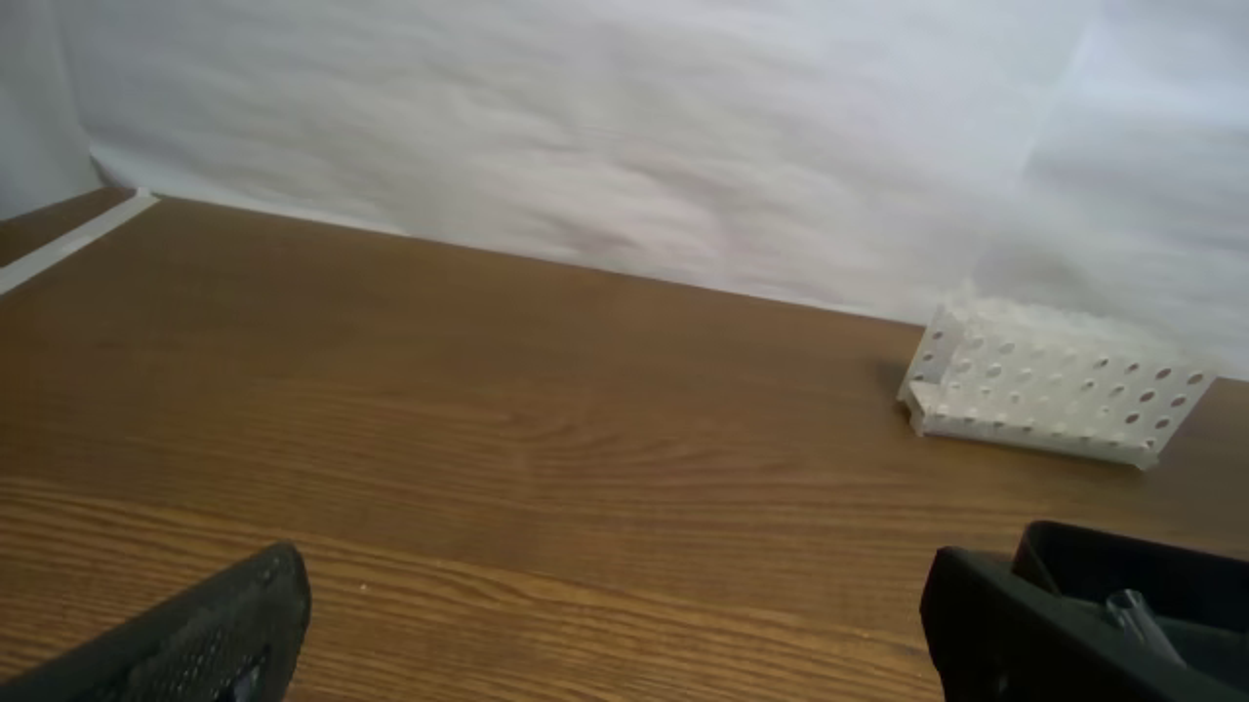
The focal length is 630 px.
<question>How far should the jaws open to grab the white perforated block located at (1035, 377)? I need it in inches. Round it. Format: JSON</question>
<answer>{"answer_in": 4}</answer>
